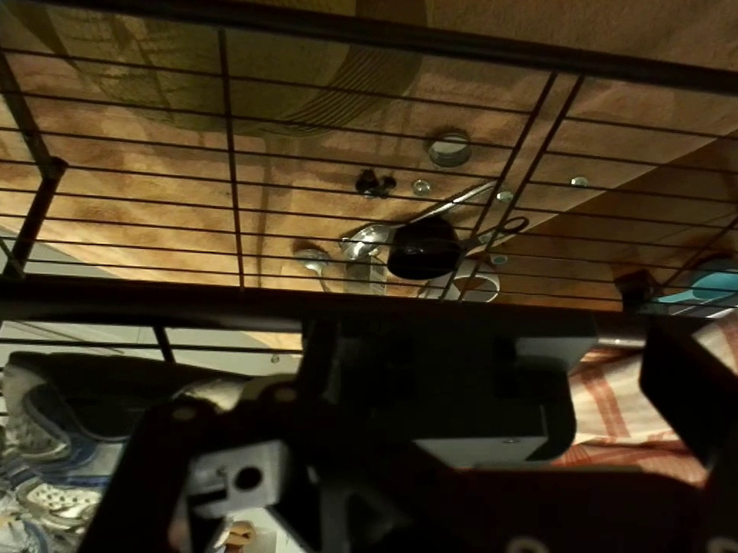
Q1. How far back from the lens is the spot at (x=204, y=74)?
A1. 32.3 centimeters

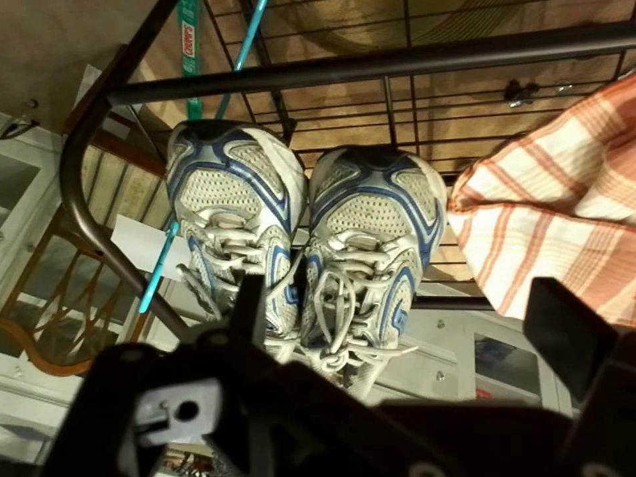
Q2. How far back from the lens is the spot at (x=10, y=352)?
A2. 160.4 centimeters

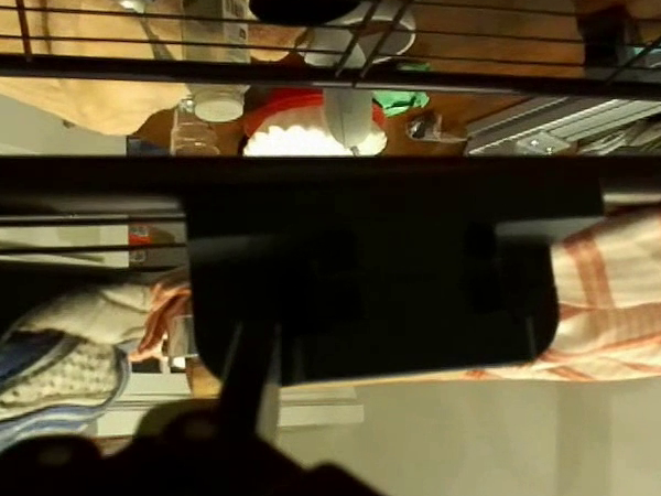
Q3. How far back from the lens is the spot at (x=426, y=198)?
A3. 18.6 centimeters

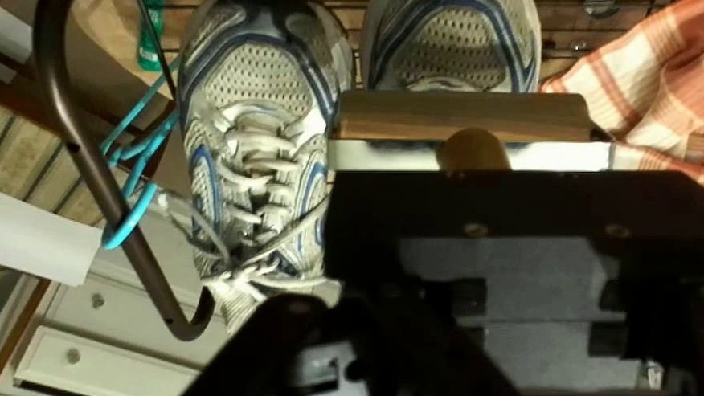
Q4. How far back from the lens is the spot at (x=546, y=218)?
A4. 12.7 centimeters

